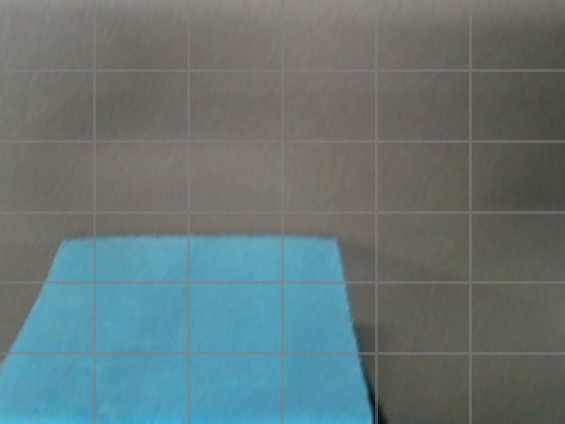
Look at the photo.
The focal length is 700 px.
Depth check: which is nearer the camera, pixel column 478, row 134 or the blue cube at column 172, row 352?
the blue cube at column 172, row 352
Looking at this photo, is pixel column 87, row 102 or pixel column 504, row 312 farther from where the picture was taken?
pixel column 504, row 312
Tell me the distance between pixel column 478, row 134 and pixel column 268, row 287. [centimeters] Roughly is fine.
approximately 5 cm
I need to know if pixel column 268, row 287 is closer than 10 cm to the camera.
nope
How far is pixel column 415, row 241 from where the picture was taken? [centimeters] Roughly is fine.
approximately 16 cm
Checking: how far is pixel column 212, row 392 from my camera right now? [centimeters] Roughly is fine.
approximately 11 cm
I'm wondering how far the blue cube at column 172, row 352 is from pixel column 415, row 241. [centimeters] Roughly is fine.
approximately 6 cm
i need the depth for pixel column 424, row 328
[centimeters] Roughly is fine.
approximately 17 cm
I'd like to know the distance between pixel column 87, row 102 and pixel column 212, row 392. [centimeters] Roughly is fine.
approximately 6 cm
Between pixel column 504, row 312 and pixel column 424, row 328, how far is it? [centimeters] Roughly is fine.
approximately 2 cm
